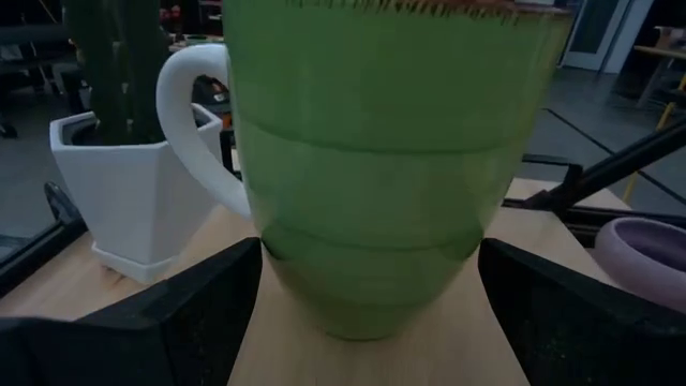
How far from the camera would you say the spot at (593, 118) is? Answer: In camera coordinates, the spot at (593, 118) has a depth of 393.1 cm.
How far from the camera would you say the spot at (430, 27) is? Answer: In camera coordinates, the spot at (430, 27) has a depth of 5.0 cm.
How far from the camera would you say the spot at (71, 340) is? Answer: In camera coordinates, the spot at (71, 340) has a depth of 4.0 cm.
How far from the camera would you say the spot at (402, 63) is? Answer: In camera coordinates, the spot at (402, 63) has a depth of 5.3 cm.
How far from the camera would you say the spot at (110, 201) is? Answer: In camera coordinates, the spot at (110, 201) has a depth of 29.0 cm.
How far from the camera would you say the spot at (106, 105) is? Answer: In camera coordinates, the spot at (106, 105) has a depth of 28.0 cm.
